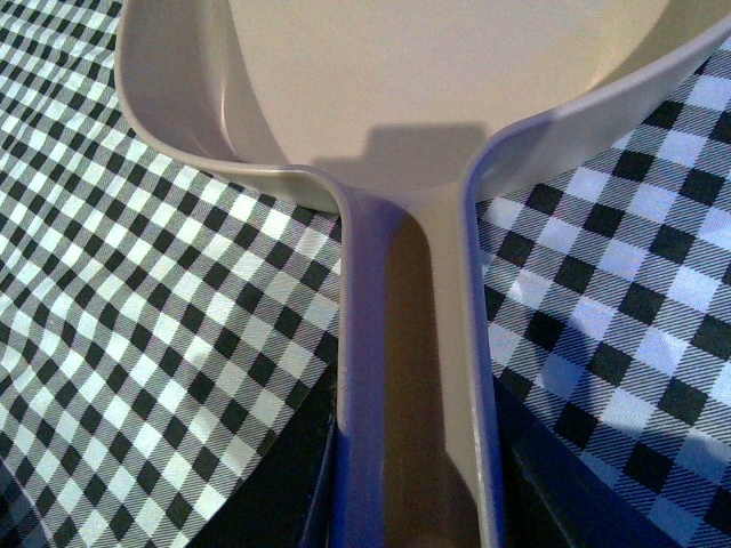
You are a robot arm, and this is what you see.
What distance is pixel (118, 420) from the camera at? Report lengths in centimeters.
19.0
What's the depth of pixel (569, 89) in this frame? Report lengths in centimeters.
15.7
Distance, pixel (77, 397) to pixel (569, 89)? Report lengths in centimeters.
23.6
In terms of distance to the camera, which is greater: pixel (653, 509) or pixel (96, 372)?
pixel (96, 372)
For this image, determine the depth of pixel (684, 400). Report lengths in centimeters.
12.4
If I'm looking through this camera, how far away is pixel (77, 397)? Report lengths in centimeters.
20.1
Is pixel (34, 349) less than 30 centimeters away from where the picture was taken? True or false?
True.
